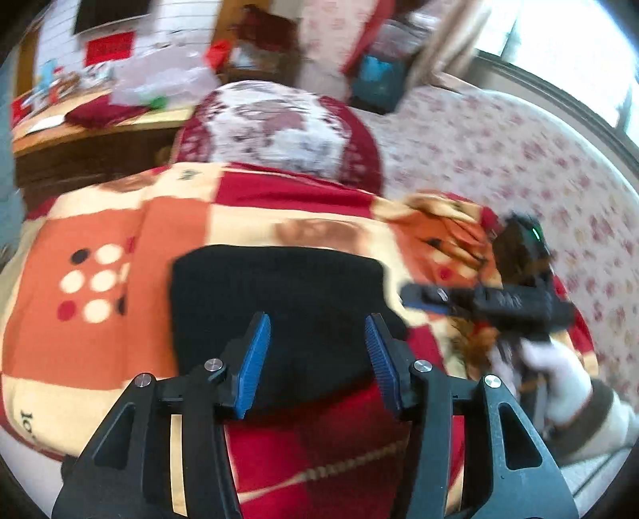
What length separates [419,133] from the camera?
0.671m

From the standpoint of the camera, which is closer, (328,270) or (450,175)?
(328,270)

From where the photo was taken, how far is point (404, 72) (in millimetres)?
848

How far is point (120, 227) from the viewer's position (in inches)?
10.24

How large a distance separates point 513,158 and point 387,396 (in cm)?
67.0

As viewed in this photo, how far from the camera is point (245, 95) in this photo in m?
0.531

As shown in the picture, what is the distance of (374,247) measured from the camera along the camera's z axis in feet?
1.340

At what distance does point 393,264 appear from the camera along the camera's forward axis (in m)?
0.404

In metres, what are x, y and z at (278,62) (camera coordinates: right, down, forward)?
(-0.233, -1.216, 1.124)

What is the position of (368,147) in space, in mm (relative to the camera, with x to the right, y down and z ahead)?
(137, -300, 593)

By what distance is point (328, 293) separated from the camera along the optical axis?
0.238 meters

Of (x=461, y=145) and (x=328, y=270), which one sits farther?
(x=461, y=145)

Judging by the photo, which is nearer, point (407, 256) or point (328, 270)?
point (328, 270)

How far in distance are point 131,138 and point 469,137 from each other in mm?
993

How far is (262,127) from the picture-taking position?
0.485m

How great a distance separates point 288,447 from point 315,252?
196 millimetres

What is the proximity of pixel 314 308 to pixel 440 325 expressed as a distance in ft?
0.829
